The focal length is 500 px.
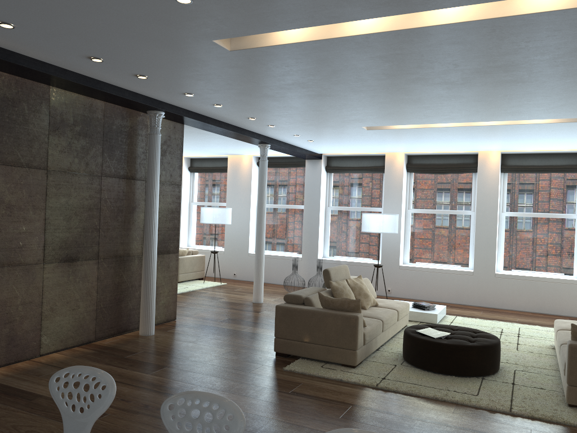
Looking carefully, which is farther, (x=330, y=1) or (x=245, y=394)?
(x=245, y=394)

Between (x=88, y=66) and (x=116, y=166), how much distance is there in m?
1.62

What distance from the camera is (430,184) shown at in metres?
10.5

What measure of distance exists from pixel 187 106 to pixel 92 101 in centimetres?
120

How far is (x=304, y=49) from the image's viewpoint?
4.11 meters

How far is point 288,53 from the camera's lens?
13.9ft

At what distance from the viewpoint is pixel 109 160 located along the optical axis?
612 centimetres

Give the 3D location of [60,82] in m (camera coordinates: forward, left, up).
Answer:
(5.14, 2.35, 1.38)

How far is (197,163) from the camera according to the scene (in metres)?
13.0

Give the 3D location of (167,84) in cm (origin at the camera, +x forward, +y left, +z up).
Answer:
(544, 132, 144)

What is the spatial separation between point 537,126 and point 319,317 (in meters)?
4.13

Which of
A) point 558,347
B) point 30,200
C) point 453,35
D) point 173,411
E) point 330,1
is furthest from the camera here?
point 558,347

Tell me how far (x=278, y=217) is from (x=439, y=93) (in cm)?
702

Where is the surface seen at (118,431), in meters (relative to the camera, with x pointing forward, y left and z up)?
(3.66, 1.25, -1.57)

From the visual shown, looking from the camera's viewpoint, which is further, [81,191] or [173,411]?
[81,191]

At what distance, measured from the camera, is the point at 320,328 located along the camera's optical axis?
5.50 metres

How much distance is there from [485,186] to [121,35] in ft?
25.3

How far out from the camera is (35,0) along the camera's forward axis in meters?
3.35

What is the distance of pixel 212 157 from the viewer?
1253cm

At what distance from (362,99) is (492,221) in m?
5.12

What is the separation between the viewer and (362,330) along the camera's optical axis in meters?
5.45

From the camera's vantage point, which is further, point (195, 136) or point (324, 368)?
point (195, 136)

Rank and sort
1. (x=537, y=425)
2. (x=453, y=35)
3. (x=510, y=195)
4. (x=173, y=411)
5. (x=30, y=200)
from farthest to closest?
(x=510, y=195), (x=30, y=200), (x=537, y=425), (x=453, y=35), (x=173, y=411)
